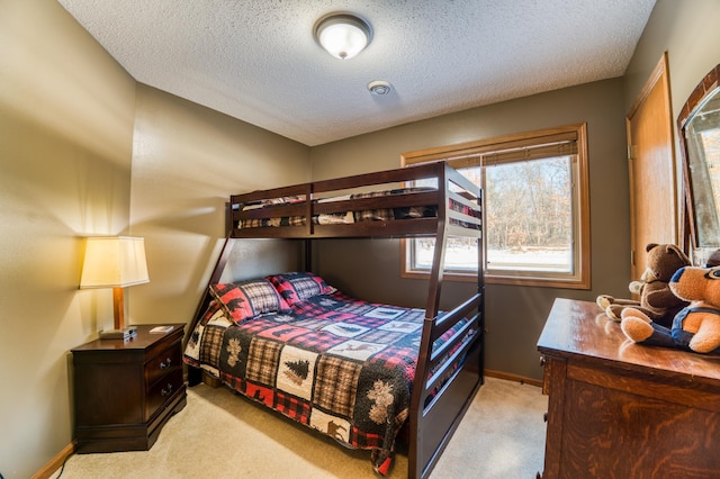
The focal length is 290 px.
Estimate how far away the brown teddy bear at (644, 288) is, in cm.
91.3
